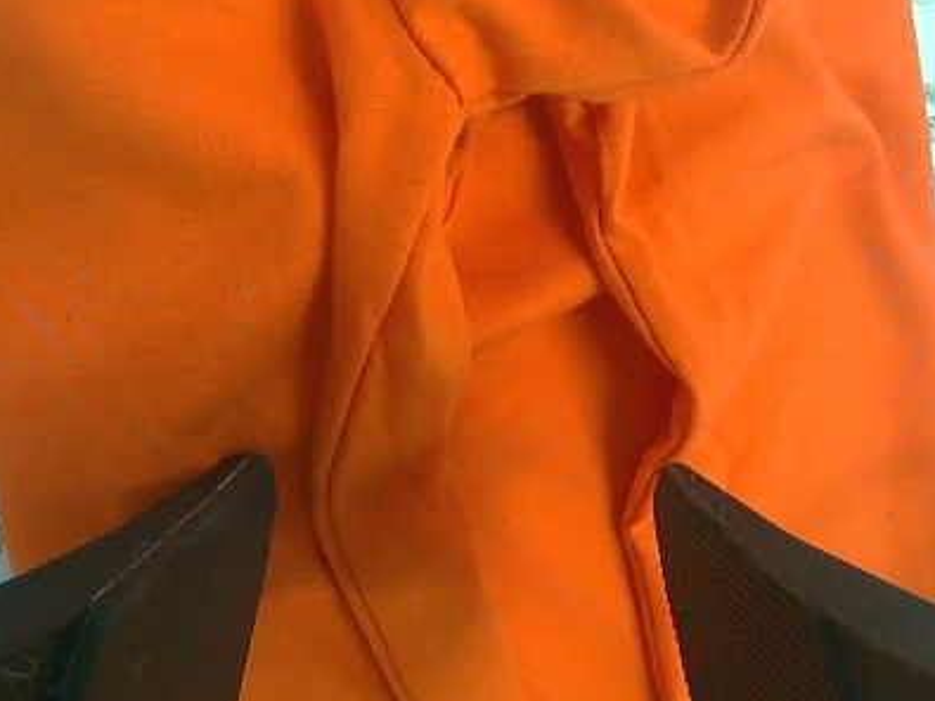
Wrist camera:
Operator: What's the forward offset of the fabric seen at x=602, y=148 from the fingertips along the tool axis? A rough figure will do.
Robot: 5 cm.
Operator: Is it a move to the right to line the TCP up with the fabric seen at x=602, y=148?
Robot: Yes.
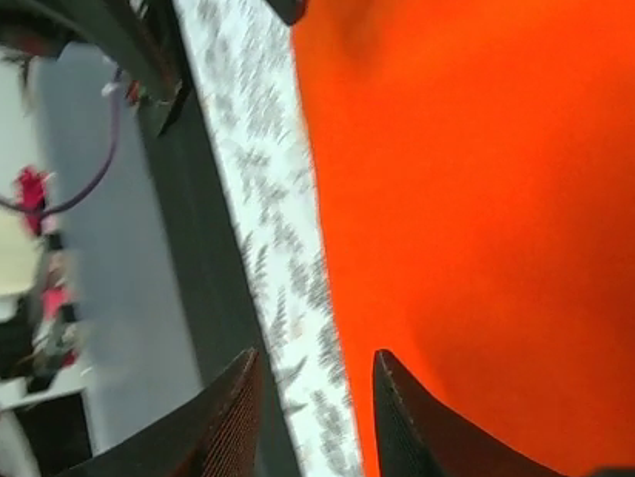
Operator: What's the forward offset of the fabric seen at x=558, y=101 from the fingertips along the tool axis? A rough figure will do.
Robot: 6 cm.
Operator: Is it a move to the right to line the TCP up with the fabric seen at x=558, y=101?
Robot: Yes.
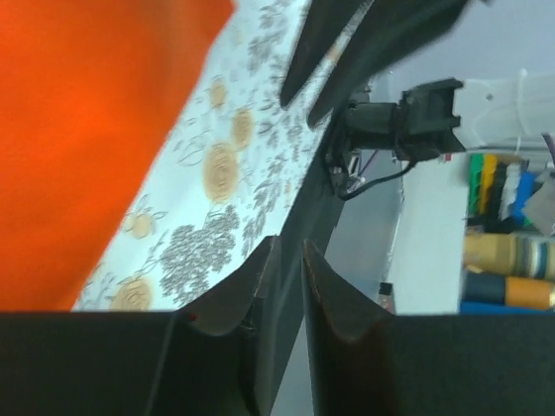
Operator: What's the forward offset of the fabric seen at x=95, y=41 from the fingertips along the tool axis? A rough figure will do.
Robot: 5 cm.
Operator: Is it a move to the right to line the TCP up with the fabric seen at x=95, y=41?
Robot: No.
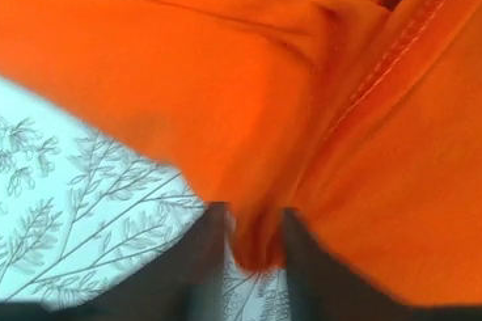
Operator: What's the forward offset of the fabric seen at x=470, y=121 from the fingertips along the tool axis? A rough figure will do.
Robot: 3 cm.
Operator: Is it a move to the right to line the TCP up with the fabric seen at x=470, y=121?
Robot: Yes.
